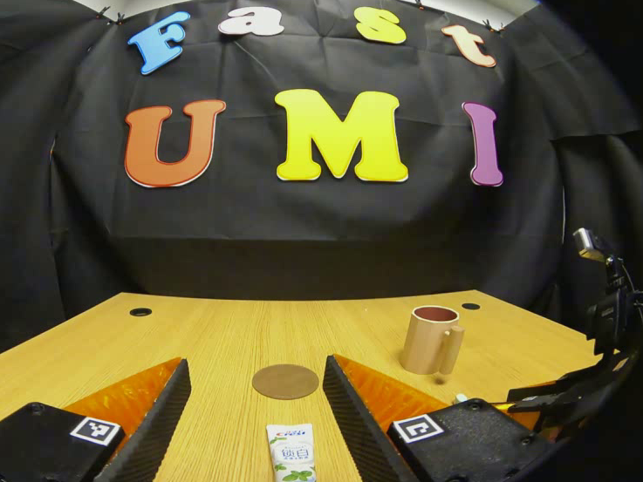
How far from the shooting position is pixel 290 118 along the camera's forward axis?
0.662m

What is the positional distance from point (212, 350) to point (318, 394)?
193 millimetres

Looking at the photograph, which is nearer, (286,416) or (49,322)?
(286,416)

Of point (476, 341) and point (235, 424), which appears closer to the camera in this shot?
point (235, 424)

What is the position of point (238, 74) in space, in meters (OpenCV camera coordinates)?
(-0.204, -0.546, 0.641)

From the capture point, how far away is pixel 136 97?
0.568m

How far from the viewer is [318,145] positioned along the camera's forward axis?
2.217 ft

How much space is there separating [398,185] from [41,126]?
3.226ft

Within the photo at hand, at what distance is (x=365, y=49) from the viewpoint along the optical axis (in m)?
0.698

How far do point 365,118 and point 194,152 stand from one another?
1.508 feet

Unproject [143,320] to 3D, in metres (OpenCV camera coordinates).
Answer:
(-0.355, 0.187, 0.462)

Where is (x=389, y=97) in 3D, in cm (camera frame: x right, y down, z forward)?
(22.0, -46.4, 69.6)

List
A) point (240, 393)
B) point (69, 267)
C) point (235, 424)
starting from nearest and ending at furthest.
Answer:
point (235, 424) < point (240, 393) < point (69, 267)

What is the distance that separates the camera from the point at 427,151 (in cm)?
71.7

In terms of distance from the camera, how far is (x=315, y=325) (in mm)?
540

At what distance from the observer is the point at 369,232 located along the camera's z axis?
2.319 feet

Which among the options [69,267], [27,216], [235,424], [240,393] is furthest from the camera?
[69,267]

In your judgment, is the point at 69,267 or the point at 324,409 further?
the point at 69,267

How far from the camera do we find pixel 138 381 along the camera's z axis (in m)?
0.095

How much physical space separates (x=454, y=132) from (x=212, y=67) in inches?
29.00

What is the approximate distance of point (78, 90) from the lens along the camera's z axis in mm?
451

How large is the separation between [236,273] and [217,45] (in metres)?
0.794

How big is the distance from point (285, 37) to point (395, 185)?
2.072ft
